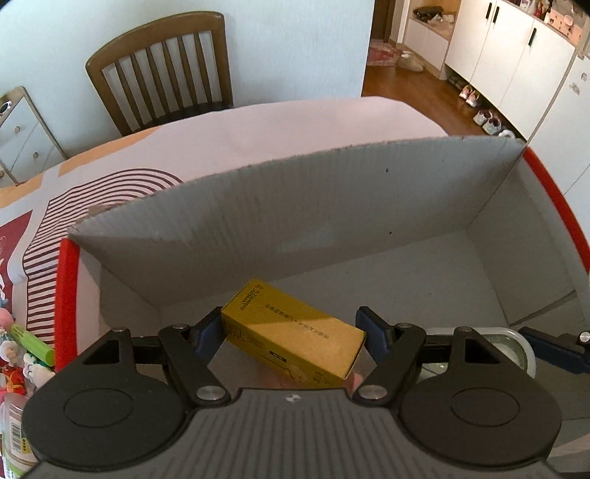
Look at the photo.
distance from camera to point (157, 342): 88mm
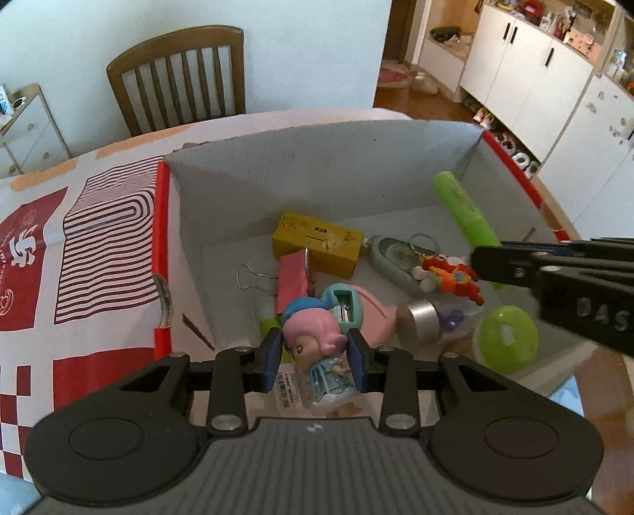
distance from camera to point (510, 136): 1633mm
